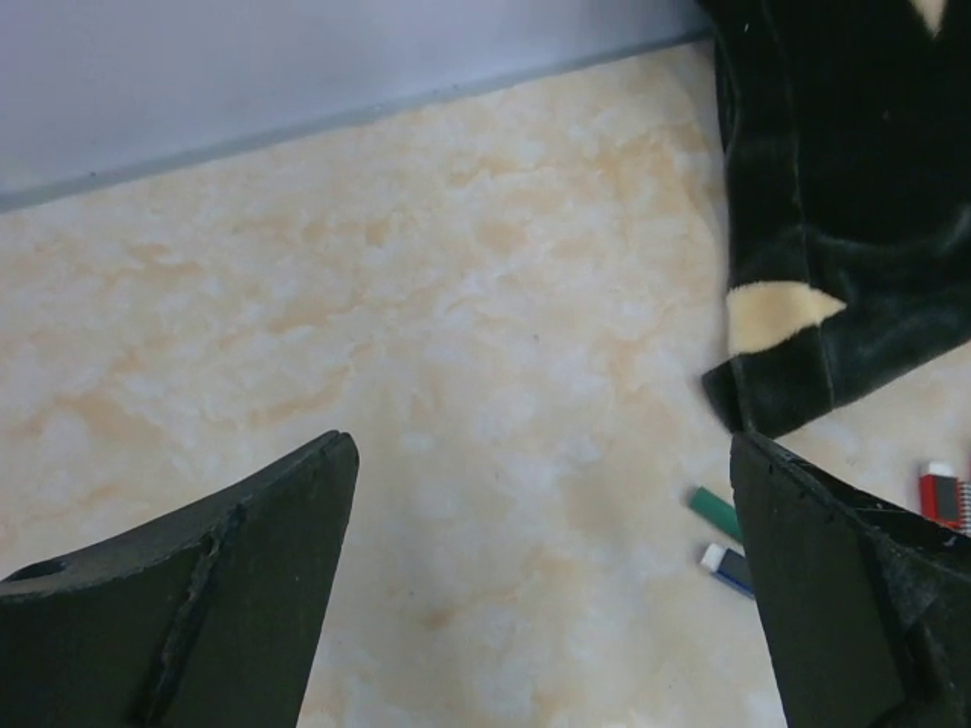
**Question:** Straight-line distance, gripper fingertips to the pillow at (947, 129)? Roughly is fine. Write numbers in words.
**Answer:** two hundred sixty-three millimetres

